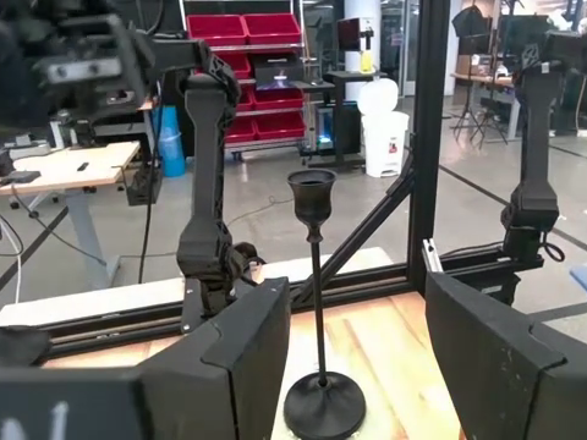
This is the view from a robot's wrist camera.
left/right + up/down from the gripper's centerline to the black holder seen at column 325, row 397
Jog 0.010 metres to the left and 0.188 metres down.

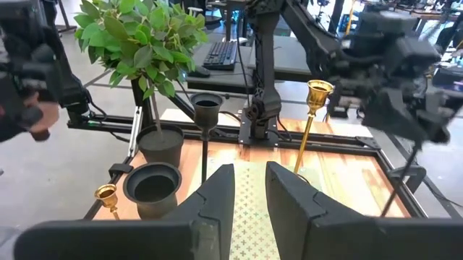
left/right + up/down from the gripper's centerline to the black holder seen at column 206, row 101
Jog 0.033 metres to the left and 0.004 metres up.

